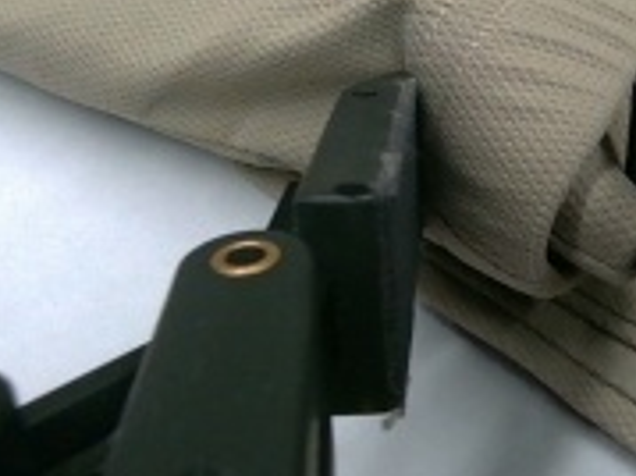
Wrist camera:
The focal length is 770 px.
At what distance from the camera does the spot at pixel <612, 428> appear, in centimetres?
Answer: 10.1 centimetres.
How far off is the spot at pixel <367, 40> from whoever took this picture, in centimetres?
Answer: 10.7 centimetres.
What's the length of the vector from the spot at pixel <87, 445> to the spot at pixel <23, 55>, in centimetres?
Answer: 7.3 centimetres.
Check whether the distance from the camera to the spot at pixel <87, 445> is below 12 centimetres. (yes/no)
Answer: Yes.
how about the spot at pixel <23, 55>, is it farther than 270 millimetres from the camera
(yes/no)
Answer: No.
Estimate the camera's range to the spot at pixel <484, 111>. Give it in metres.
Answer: 0.093 metres.
